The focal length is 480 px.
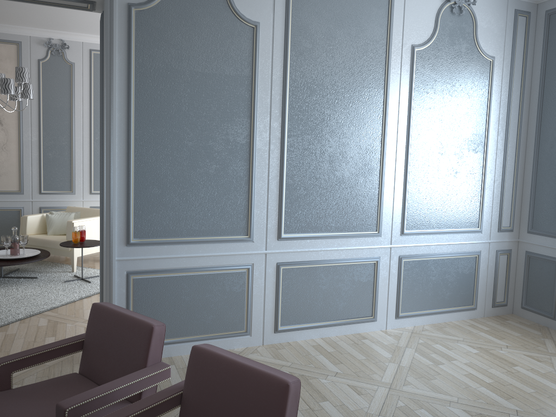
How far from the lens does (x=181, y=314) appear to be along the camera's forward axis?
312 centimetres

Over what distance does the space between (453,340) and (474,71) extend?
2103mm

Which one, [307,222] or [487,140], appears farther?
[487,140]

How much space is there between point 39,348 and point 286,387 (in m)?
1.19

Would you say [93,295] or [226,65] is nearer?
[226,65]

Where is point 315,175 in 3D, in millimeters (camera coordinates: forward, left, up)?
(3394, -262, 172)

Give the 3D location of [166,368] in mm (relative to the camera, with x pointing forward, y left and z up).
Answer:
(1925, 446, -675)

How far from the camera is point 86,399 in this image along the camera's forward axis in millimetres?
1655

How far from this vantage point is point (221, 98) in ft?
10.1

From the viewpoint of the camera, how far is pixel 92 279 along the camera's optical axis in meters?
4.86

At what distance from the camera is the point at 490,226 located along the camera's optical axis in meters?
4.07

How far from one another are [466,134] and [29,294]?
4010mm

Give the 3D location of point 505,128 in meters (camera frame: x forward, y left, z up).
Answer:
(4.02, -1.90, 0.60)

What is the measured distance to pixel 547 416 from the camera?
8.37 ft

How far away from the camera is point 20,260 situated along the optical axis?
460 centimetres

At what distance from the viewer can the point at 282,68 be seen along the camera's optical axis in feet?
10.6

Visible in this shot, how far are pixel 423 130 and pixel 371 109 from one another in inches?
19.8

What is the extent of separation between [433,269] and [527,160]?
128 centimetres

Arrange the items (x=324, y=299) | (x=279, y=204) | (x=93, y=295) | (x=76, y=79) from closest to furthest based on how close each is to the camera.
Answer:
(x=279, y=204)
(x=324, y=299)
(x=93, y=295)
(x=76, y=79)

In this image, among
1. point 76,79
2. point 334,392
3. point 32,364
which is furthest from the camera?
point 76,79

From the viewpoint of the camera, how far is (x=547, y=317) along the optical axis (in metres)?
3.94

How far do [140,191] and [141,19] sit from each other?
1.02m

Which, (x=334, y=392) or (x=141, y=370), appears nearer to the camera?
(x=141, y=370)
